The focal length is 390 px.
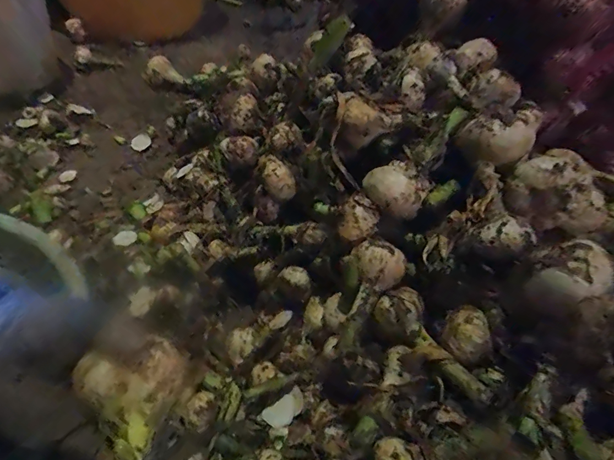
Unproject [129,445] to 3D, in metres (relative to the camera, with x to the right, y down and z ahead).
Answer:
(-0.102, 0.124, 0.217)

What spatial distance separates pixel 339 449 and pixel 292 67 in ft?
1.448

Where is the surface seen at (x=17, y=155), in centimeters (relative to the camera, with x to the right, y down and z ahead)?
(-51.1, -13.2, 65.4)

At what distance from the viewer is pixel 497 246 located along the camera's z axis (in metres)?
0.337

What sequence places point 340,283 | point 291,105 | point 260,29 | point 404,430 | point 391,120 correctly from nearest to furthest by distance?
1. point 404,430
2. point 391,120
3. point 340,283
4. point 291,105
5. point 260,29

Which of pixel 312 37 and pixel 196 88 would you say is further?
pixel 196 88

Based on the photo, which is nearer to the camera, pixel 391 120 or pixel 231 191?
pixel 391 120

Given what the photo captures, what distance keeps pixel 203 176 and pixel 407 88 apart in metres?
0.309

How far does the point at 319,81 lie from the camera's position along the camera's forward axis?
491 millimetres

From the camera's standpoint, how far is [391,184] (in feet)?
1.203

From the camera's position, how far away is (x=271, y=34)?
1.594 m

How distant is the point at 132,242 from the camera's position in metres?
0.572

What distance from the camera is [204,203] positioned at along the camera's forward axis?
571 millimetres

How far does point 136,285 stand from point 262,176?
0.759 feet

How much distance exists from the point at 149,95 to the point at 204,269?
0.631m

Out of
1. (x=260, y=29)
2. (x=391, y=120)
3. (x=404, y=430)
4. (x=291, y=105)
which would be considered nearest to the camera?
(x=404, y=430)

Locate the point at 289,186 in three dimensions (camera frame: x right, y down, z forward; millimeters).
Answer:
(-21, -51, 461)

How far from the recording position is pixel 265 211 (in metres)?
0.513

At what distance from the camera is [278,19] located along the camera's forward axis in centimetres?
153.1

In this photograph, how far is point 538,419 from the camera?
291 mm

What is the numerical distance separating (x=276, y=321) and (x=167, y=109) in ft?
2.263

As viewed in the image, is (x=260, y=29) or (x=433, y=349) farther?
(x=260, y=29)

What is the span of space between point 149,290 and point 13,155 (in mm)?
391
